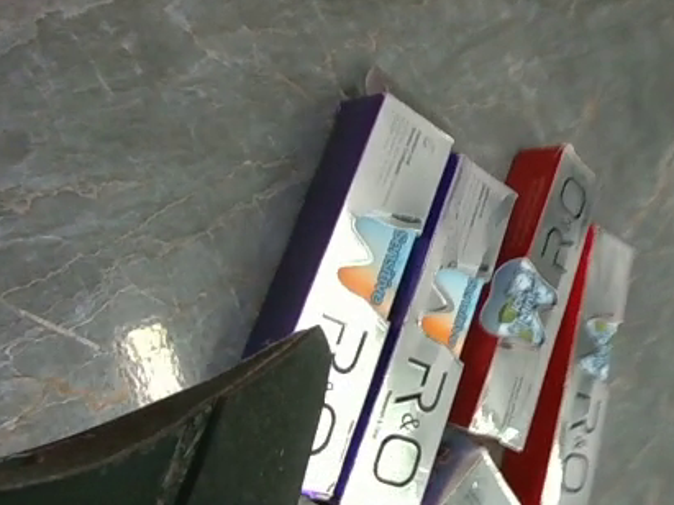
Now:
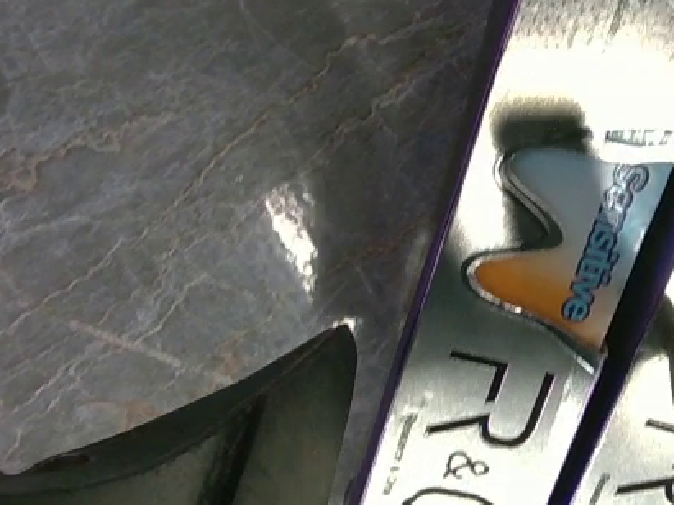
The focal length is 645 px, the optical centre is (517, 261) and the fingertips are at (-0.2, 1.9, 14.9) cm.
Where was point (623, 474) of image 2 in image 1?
[398, 390]
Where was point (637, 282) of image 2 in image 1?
[403, 287]
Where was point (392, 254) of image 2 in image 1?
[253, 284]
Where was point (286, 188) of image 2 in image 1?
[199, 236]
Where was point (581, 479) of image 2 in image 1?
[378, 394]
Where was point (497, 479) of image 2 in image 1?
[337, 394]
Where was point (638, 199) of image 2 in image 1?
[403, 247]
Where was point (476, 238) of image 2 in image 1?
[338, 256]
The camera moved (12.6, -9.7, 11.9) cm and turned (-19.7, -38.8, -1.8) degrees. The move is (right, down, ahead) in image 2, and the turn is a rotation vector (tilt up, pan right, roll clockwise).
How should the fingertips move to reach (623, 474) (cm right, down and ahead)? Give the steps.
In image 1: (398, 390)
Lens distortion: small
Without the rotation = (398, 390) rotated by (19.7, 38.8, 1.8) degrees = (868, 162)
Shift in y = 162 - 474 = -312 px
Pixels from centre = 162 - 261 = -99 px
Depth = (focal length × move down - pixels from centre × move ahead) / shift = (645 × (-9.7) - (-99) × 11.9) / (-312) = (-6256.5 - (-1178.1)) / (-312) = -5078.4 / (-312) = 16.3 cm
Right of the camera = (x - centre x) × depth / focal length = (623 - 517) × 16.3 / 645 = 2.7 cm
Down from the camera = (y - centre y) × depth / focal length = (474 - 261) × 16.3 / 645 = 5.4 cm
From the fingertips = (right, down, depth) - fingertips = (2.7, 5.4, 16.3) - (-0.2, 1.9, 14.9) = (2.9, 3.5, 1.4) cm
Between the fingers? no
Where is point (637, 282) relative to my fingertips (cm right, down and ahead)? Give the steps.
In image 1: (403, 287)
Lens distortion: small
Without the rotation = (403, 287) rotated by (19.7, 38.8, 1.8) degrees = (886, 41)
Shift in x = 886 - 637 = 249 px
Pixels from centre = 886 - 517 = 369 px
Depth = (focal length × move right - pixels from centre × move ahead) / shift = (645 × 12.6 - 369 × 11.9) / 249 = (8127 - 4391.1) / 249 = 3735.9 / 249 = 15.0 cm
Right of the camera = (x - centre x) × depth / focal length = (637 - 517) × 15.0 / 645 = 2.8 cm
Down from the camera = (y - centre y) × depth / focal length = (282 - 261) × 15.0 / 645 = 0.5 cm
From the fingertips = (right, down, depth) - fingertips = (2.8, 0.5, 15.0) - (-0.2, 1.9, 14.9) = (3.0, -1.4, 0.1) cm
Between the fingers? maybe
